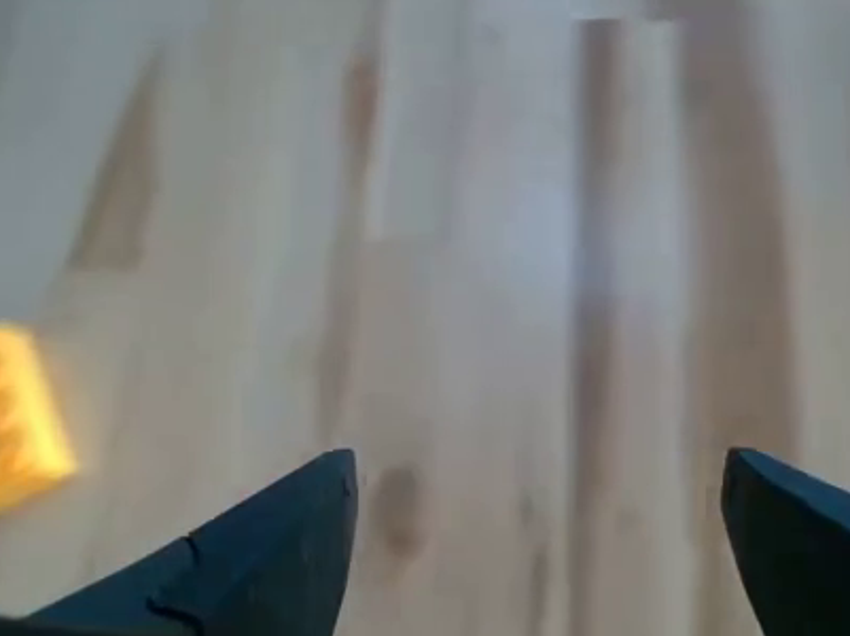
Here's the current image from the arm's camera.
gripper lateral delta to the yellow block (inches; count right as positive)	-7.2
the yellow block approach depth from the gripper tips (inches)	4.9
